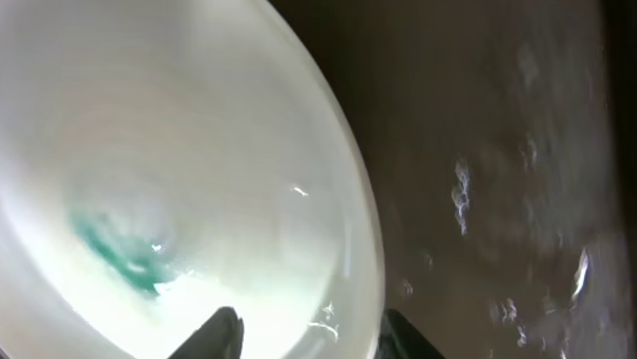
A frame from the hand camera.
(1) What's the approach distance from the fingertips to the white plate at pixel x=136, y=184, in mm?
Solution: About 56 millimeters
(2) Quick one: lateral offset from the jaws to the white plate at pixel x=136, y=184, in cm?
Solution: Left 5.8 centimeters
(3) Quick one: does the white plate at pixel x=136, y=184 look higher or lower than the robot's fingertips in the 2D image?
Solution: Higher
